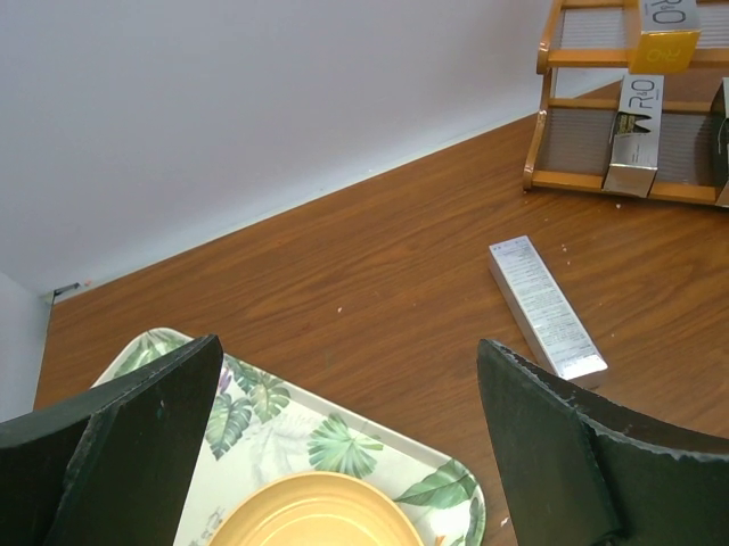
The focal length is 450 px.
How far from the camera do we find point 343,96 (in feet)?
1.968

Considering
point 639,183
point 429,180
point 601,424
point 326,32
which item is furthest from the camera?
point 429,180

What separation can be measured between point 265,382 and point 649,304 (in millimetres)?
405

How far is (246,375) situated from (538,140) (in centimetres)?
46.2

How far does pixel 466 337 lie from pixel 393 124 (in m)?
0.353

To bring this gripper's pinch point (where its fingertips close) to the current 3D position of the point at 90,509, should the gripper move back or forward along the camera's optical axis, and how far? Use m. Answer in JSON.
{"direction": "back", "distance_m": 0.070}

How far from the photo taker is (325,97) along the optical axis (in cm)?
59.3

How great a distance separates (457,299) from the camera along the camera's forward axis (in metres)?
0.498

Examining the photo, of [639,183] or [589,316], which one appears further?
[639,183]

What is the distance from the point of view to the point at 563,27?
51.9cm

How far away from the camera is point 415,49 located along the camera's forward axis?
0.587 meters

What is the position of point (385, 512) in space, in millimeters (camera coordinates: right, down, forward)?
(11, 190, 355)

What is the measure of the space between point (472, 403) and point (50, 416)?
387 mm

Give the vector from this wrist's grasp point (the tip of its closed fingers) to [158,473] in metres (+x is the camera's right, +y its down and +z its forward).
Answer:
(-0.042, 0.022, -0.044)

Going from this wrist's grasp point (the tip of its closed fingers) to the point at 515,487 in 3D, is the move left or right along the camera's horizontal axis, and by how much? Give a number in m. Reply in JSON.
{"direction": "right", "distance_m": 0.044}

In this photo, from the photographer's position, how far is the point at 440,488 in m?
0.379

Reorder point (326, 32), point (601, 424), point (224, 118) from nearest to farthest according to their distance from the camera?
point (601, 424)
point (326, 32)
point (224, 118)

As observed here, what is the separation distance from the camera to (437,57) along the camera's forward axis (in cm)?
60.5

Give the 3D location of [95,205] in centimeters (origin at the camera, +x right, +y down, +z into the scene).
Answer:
(-37.5, -9.7, 59.6)

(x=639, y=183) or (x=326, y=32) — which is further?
(x=326, y=32)

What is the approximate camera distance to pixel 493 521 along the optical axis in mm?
360

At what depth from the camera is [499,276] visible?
48.2cm

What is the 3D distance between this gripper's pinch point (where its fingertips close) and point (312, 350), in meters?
0.358

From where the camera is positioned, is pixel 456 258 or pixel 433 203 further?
pixel 433 203

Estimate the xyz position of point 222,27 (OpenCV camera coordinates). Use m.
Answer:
(-0.169, -0.281, 0.497)

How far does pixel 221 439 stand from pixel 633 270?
467 millimetres

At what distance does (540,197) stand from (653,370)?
25.2cm
